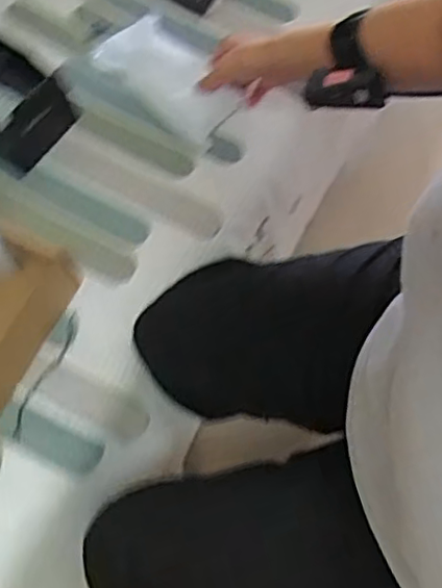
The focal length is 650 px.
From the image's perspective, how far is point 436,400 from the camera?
33.5cm

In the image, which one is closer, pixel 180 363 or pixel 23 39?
pixel 180 363

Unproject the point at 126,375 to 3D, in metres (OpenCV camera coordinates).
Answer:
(-0.094, 0.079, 0.684)

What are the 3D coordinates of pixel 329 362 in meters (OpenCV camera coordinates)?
(0.103, 0.063, 0.619)

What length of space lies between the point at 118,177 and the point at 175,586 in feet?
1.346

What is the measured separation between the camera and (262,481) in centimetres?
63.4

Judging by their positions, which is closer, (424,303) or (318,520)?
(424,303)

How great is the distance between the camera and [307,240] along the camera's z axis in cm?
106.7

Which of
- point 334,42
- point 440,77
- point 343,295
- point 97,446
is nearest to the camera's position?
point 440,77

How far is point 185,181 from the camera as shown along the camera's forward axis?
731mm

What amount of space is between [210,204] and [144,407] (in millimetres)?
225

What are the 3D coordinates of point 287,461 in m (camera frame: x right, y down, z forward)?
(0.064, 0.156, 0.640)

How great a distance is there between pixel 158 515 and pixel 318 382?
0.185 metres

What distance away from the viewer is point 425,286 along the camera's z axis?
0.355 meters

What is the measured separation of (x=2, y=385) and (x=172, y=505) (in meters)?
0.199

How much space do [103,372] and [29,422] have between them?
80mm

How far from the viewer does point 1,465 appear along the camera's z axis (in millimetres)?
638

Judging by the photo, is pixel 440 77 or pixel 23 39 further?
pixel 23 39

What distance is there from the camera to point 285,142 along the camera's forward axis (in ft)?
2.468

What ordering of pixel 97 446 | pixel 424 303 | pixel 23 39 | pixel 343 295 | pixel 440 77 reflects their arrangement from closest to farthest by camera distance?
pixel 424 303 < pixel 440 77 < pixel 343 295 < pixel 97 446 < pixel 23 39

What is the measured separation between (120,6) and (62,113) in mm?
201

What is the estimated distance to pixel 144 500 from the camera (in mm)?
629

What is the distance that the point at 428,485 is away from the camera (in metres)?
0.330
